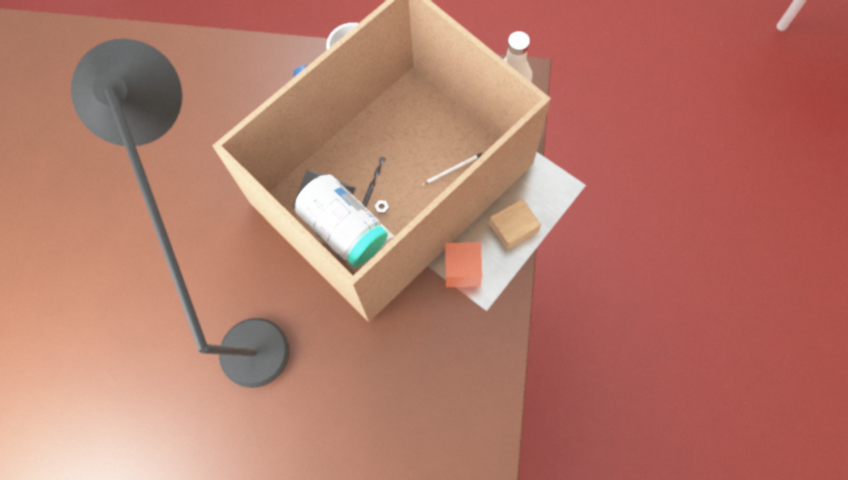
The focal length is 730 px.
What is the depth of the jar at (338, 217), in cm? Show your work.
True size ≈ 13.5 cm
Opposite edges: (307, 186), (374, 253)
Size in the image = √((374 - 307)² + (253 - 186)²) = 95 px
Depth = focal length · true size / size in the image = 730 · 13.5 / 95 = 103.7 cm
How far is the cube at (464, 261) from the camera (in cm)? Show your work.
True size ≈ 7.0 cm
Opposite edges: (464, 243), (464, 286)
Size in the image = 286 - 243 = 43 px
Depth = focal length · true size / size in the image = 730 · 7.0 / 43 = 118.8 cm
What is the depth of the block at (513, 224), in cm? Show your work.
True size ≈ 6.9 cm
Opposite edges: (497, 234), (532, 213)
Size in the image = √((532 - 497)² + (234 - 213)²) = 41 px
Depth = focal length · true size / size in the image = 730 · 6.9 / 41 = 122.9 cm
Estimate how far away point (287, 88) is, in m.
1.087
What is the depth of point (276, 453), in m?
1.122
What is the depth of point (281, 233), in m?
1.230
